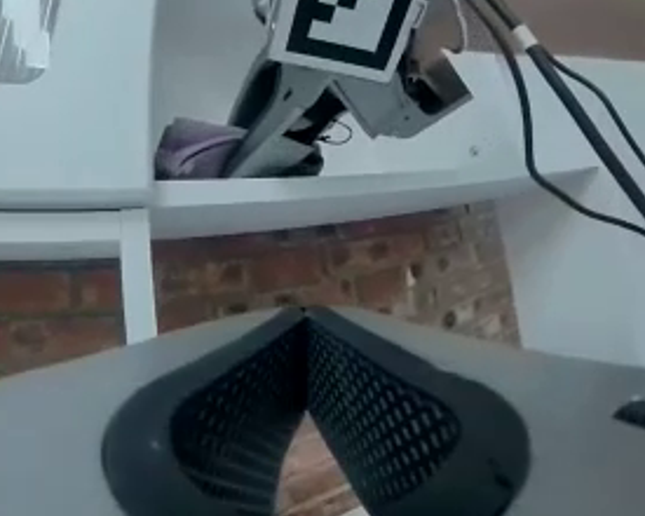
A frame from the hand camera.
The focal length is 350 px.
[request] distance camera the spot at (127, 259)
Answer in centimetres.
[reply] That's 17.5 cm.
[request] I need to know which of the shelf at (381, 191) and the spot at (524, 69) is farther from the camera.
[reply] The spot at (524, 69) is more distant.
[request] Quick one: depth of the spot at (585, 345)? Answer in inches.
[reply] It's about 25.5 in away.
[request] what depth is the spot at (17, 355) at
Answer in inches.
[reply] The camera is 14.8 in from the spot at (17, 355).
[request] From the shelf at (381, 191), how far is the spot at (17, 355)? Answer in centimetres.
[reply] 46.8 cm or so.
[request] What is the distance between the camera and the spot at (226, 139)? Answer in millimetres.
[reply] Looks like 223 mm.
